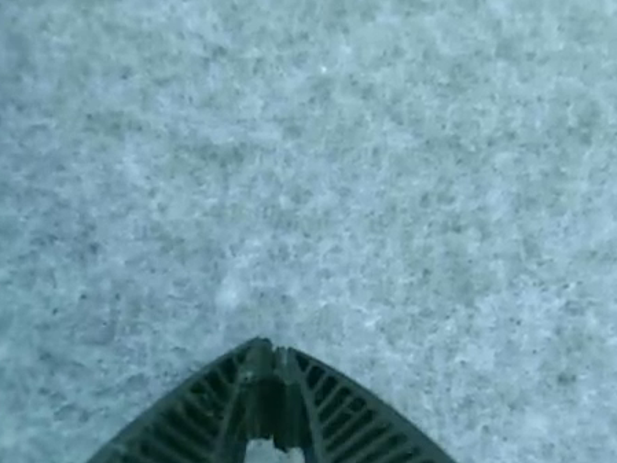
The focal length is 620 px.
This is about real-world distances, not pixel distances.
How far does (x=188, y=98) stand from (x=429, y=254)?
0.203ft

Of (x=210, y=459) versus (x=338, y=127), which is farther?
(x=338, y=127)

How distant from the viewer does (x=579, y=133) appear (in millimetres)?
136

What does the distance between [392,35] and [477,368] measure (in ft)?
0.247

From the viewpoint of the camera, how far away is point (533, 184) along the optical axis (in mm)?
134

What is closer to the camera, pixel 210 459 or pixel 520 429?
pixel 210 459

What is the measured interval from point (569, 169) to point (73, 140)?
10.7cm

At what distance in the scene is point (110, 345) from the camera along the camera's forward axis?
0.422ft

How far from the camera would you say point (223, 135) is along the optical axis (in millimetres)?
135

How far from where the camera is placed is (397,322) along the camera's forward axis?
13.0cm

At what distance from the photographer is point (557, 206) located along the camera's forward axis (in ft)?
0.439

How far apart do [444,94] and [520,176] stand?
0.97 inches

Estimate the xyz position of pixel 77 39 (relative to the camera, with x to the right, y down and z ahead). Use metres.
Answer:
(-0.050, -0.042, 0.137)

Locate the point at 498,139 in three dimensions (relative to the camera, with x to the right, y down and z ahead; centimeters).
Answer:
(4.2, -2.0, 13.5)

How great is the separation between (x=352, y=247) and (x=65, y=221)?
0.060m

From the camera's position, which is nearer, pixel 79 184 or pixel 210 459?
pixel 210 459

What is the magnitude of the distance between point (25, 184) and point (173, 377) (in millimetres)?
51

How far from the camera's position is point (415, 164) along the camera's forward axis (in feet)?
0.441

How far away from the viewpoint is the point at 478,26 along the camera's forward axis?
139mm

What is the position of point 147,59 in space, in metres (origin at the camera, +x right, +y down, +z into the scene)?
(-0.035, -0.037, 0.137)

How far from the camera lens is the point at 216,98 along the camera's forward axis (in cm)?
13.6
